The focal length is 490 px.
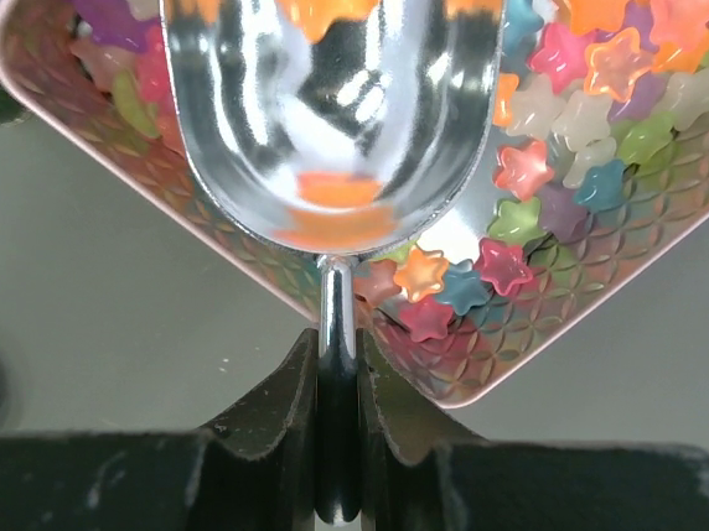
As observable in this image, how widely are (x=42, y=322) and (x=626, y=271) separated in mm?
216

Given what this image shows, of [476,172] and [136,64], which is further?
[476,172]

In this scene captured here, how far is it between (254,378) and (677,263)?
187 millimetres

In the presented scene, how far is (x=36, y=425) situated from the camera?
0.21m

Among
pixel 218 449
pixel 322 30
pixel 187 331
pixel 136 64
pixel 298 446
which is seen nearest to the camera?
pixel 218 449

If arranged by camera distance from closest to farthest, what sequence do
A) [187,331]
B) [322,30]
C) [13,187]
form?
[322,30], [13,187], [187,331]

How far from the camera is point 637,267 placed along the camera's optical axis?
15.5 centimetres

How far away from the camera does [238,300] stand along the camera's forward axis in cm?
19.3

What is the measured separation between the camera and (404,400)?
0.09 meters

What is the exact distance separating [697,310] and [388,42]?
0.20 metres

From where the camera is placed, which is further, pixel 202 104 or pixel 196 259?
pixel 196 259

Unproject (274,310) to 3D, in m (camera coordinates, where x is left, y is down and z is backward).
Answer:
(0.032, 0.018, -0.197)

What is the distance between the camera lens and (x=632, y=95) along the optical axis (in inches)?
6.33

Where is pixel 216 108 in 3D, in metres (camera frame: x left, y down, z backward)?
(0.029, -0.033, -0.101)

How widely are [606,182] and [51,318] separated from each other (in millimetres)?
217

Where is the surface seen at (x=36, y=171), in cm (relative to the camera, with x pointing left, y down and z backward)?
(10.9, -3.2, -16.5)

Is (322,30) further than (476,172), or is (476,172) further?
(476,172)

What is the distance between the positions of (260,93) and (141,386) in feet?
0.52

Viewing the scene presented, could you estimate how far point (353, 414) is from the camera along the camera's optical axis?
4.16 inches

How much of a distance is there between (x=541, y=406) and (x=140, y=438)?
0.762 ft

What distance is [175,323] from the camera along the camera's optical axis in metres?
0.20

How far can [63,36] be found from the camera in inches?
5.06

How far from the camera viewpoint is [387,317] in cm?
18.9
